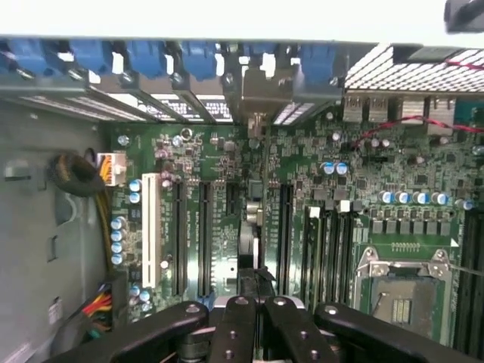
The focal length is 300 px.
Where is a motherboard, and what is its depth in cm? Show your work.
Location: (358, 227)
Edges: (112, 204), (464, 230)
Apparent size = √((464 − 112)² + (230 − 204)²) = 353 px
Real size ≈ 27.4 cm
Depth = focal length × real size / apparent size = 300 × 27.4 / 353 = 23.3 cm
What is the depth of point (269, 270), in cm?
23.1
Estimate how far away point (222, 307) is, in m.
0.11
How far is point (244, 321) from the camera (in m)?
0.09
